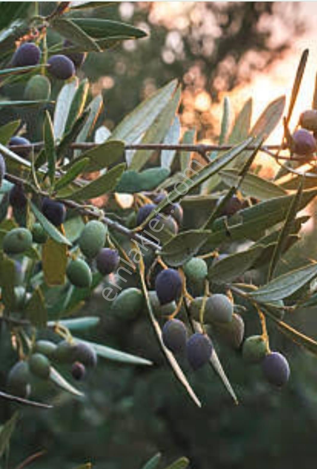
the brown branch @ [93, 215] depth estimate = 0.730m
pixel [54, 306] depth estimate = 1.021m
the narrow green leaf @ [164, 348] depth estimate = 0.720m
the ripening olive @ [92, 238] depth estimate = 0.701m
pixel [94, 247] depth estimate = 0.701m
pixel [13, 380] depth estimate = 0.962m
